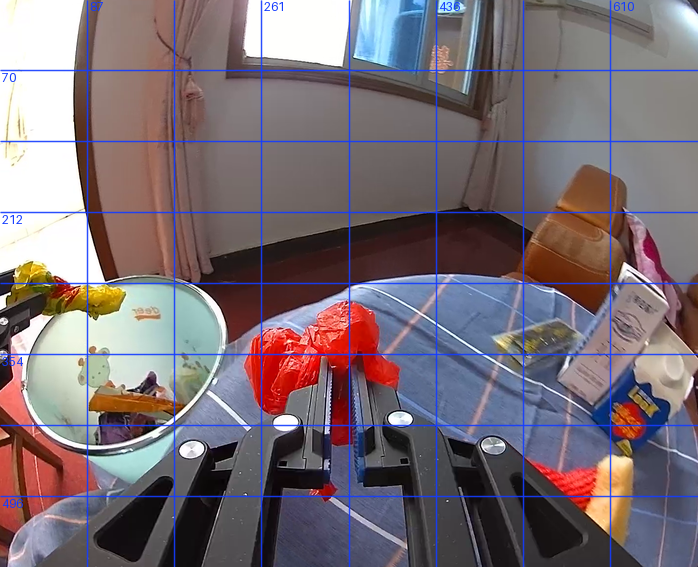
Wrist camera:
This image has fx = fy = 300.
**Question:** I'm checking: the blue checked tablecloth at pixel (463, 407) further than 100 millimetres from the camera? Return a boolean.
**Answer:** True

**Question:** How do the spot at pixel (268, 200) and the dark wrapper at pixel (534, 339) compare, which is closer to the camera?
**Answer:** The dark wrapper at pixel (534, 339) is in front.

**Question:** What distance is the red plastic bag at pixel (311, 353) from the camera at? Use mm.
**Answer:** 110 millimetres, roughly.

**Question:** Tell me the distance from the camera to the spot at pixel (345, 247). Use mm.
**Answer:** That's 1724 millimetres.

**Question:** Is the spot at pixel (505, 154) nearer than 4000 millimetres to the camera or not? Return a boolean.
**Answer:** True

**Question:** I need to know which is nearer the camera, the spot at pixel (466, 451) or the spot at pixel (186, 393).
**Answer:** The spot at pixel (466, 451).

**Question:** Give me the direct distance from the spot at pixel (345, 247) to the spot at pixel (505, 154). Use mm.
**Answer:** That's roughly 1607 millimetres.

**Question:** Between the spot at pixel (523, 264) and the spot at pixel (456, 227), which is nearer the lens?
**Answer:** The spot at pixel (523, 264) is closer.

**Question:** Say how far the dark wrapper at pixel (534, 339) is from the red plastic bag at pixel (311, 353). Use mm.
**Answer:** Best guess: 262 millimetres.

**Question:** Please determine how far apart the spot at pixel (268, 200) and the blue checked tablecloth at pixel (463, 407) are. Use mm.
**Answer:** About 1239 millimetres apart.

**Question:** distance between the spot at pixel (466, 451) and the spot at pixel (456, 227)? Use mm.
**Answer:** It's about 2389 millimetres.

